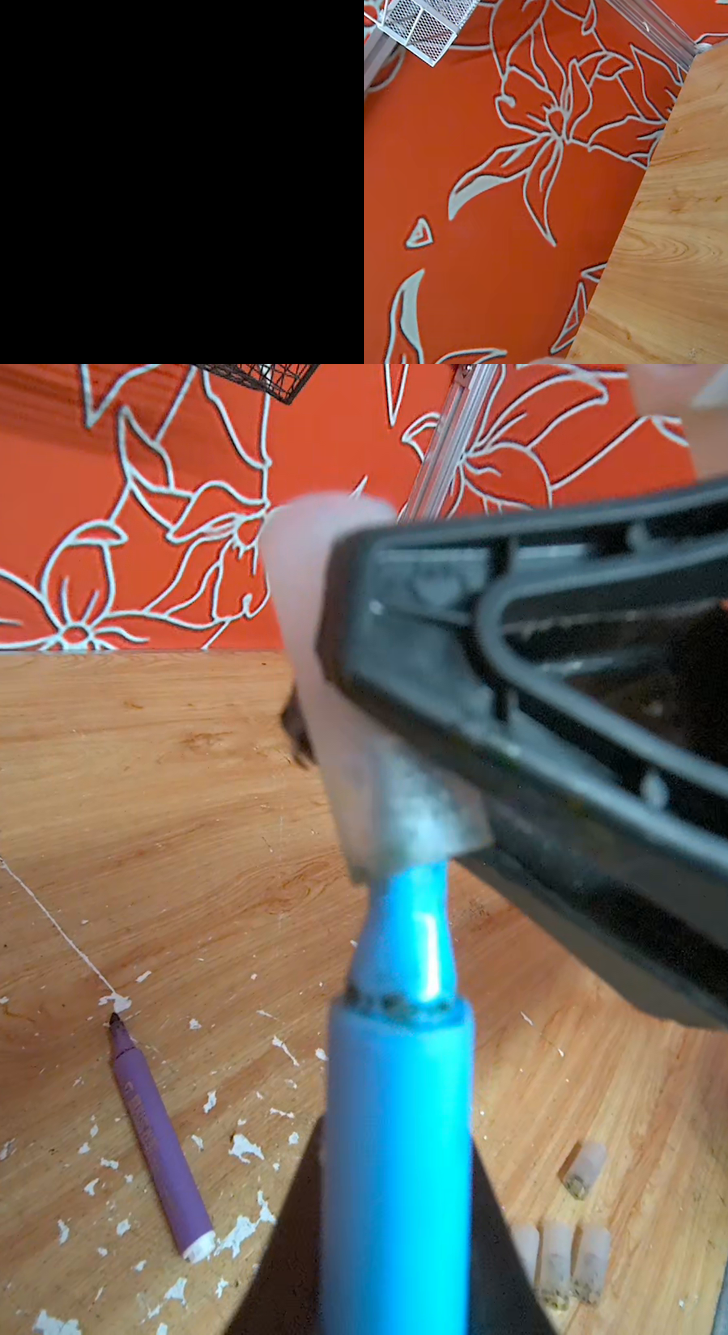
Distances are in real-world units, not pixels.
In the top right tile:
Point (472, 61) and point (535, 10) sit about 134 millimetres from each other.
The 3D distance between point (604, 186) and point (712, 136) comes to 195 millimetres.
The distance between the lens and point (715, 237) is 496 millimetres.
